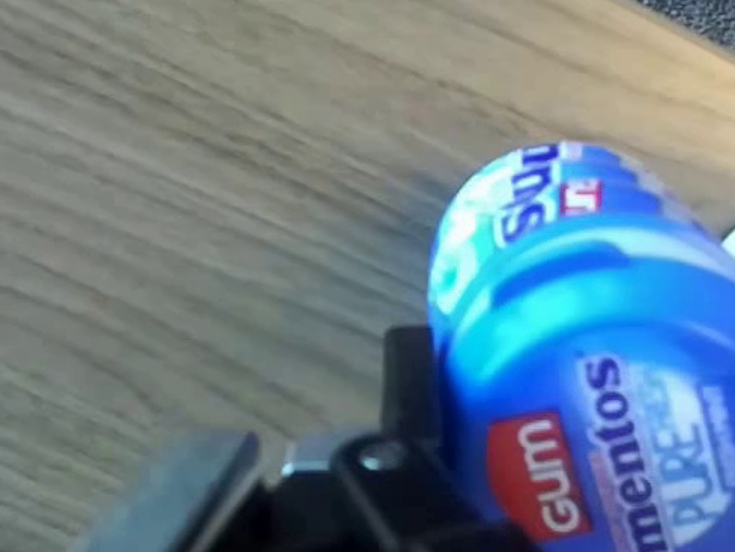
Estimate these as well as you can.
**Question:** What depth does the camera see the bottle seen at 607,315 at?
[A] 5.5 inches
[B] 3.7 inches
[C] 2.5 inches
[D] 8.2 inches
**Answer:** A

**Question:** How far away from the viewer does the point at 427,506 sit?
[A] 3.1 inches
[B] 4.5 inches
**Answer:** B

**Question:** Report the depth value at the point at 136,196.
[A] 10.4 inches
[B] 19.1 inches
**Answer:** A

